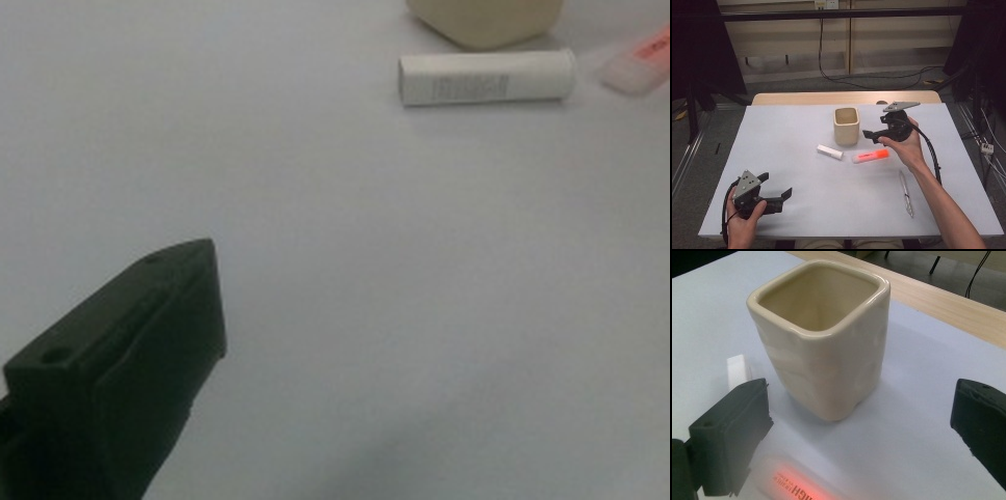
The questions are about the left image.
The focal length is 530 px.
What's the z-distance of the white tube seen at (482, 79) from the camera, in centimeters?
Approximately 26.0 cm
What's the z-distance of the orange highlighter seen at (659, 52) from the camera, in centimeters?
Approximately 30.3 cm
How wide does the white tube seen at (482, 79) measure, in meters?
Approximately 0.024 m
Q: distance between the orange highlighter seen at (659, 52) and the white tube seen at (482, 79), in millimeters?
Approximately 119 mm
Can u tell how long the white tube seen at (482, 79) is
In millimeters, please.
Approximately 89 mm
